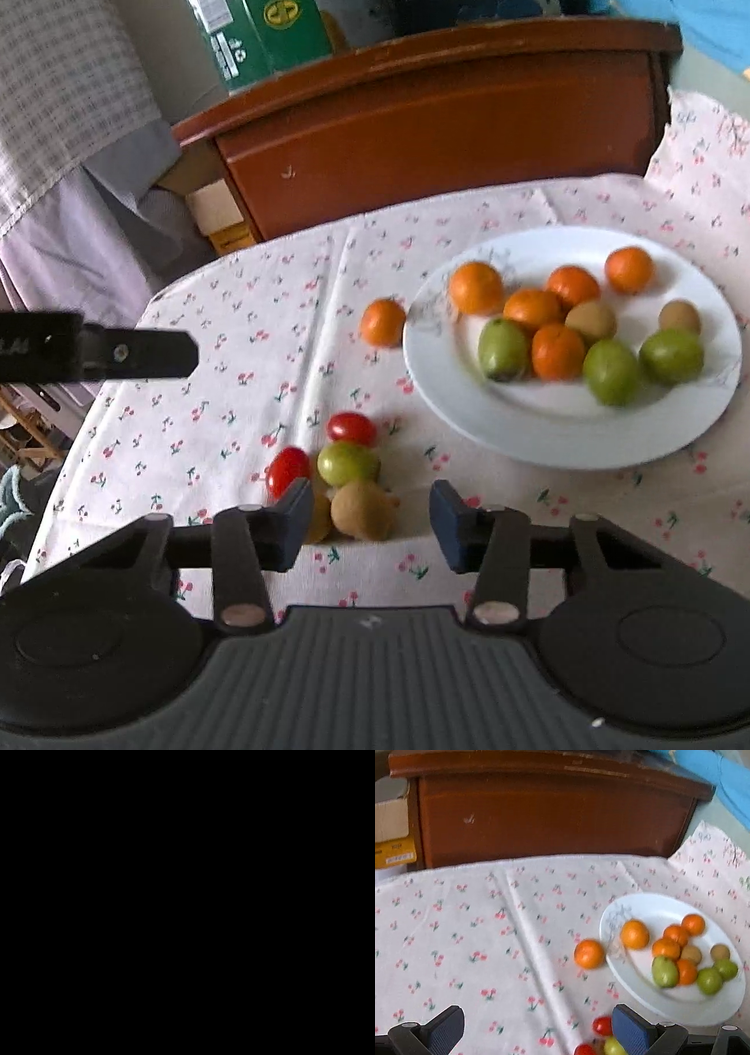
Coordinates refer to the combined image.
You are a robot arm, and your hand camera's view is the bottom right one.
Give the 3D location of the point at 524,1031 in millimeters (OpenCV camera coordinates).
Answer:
(-31, 108, 223)

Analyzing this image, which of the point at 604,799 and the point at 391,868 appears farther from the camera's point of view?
the point at 391,868

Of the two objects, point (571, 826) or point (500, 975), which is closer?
point (500, 975)

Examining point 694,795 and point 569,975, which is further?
point 694,795

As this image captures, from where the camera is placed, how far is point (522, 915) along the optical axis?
328 millimetres

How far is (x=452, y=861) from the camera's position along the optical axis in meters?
0.37

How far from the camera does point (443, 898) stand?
1.067ft

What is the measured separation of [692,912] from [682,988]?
0.14 meters

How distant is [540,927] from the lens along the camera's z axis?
31.9 centimetres

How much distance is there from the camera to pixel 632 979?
27.5 centimetres

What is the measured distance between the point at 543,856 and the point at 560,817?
6.6cm

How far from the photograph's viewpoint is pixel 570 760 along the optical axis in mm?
321

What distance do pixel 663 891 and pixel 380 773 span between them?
2.242ft

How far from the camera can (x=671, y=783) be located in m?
0.39

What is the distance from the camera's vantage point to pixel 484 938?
0.960ft

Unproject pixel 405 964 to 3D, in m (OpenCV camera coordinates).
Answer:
(-0.153, 0.058, 0.247)

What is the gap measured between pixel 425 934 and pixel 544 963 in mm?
131
